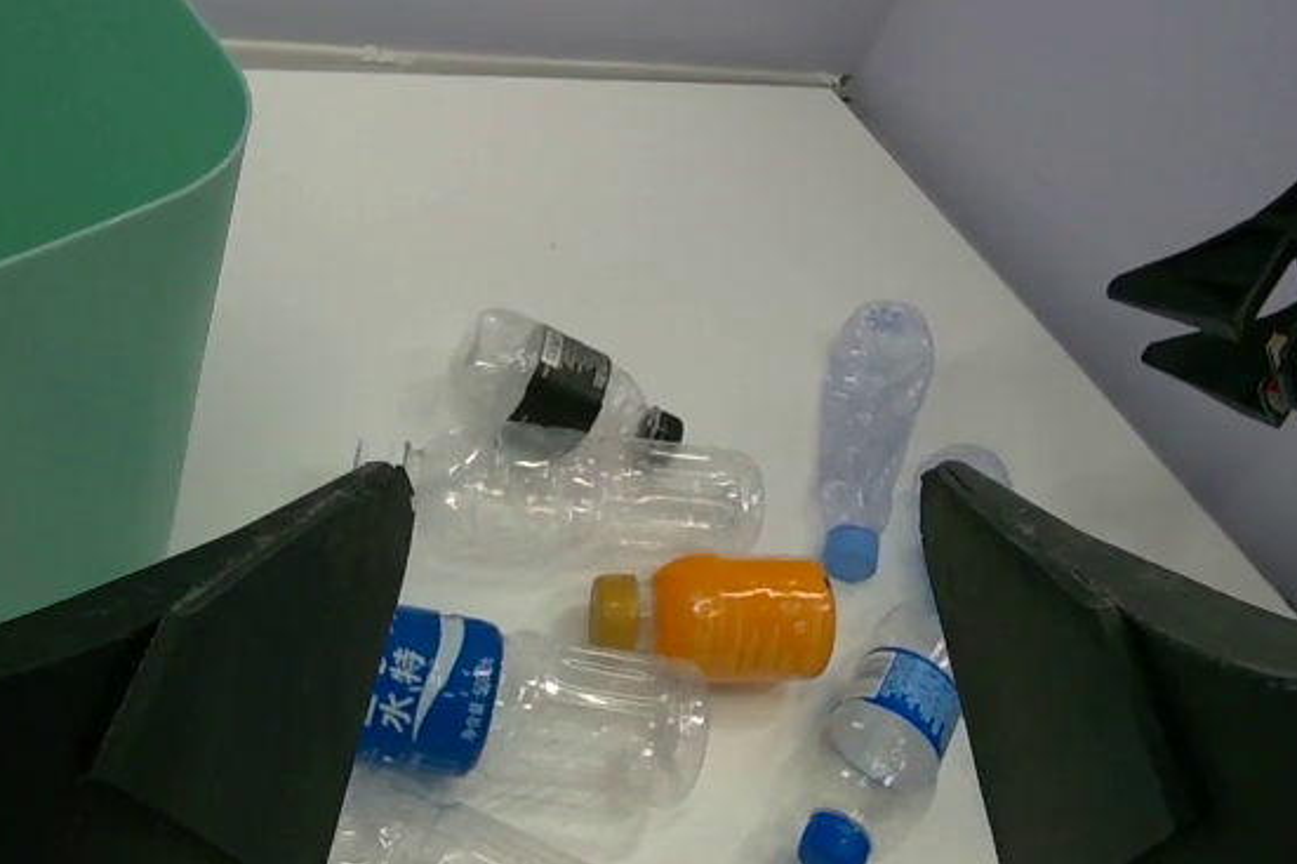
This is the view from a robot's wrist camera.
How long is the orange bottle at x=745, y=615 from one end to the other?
approximately 119mm
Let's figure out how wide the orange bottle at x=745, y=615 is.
approximately 59mm
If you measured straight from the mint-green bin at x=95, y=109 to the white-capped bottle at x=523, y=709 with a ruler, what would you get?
approximately 297mm
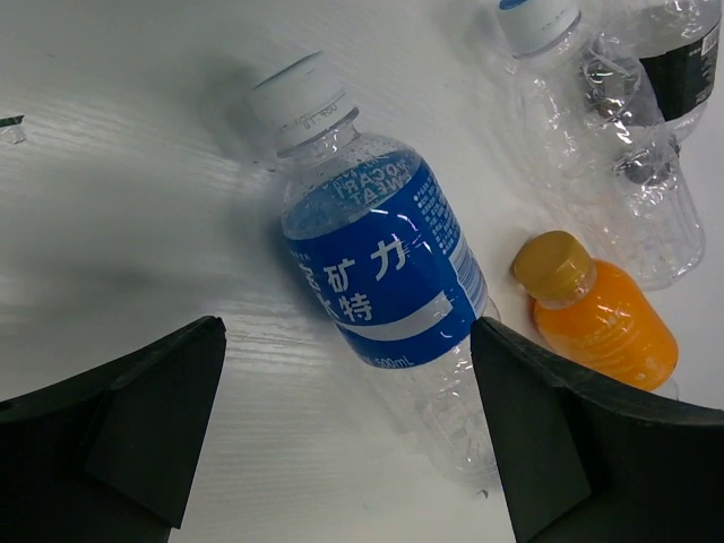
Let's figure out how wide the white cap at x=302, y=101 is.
approximately 29mm
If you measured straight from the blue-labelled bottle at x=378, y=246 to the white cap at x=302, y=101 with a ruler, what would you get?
approximately 51mm
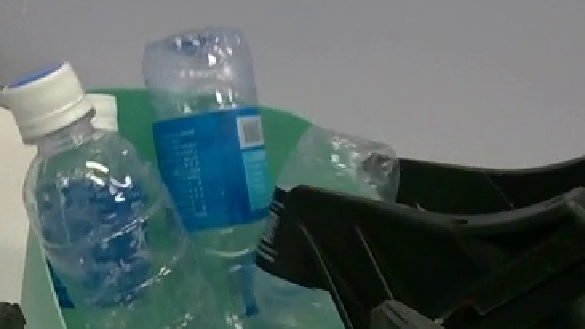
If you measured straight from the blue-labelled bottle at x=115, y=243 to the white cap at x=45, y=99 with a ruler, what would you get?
approximately 77mm
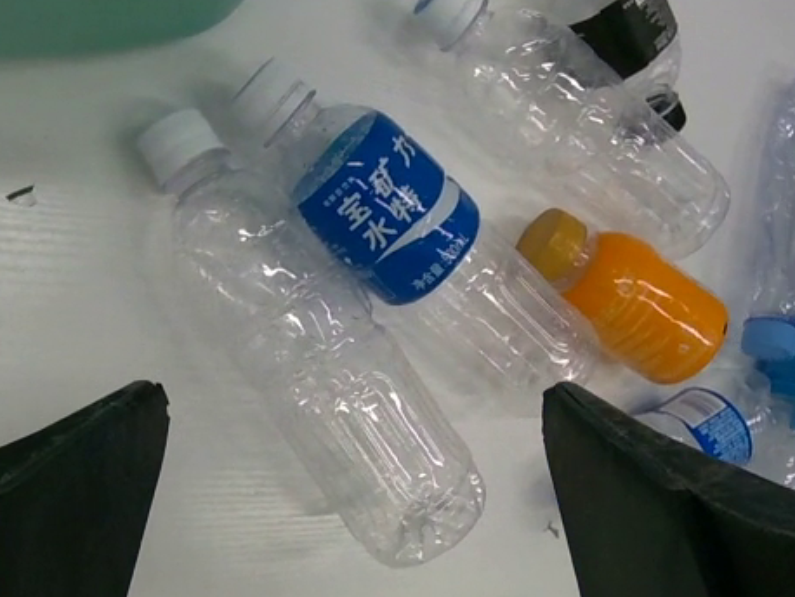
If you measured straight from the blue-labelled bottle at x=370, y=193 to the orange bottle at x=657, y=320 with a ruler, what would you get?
approximately 180mm
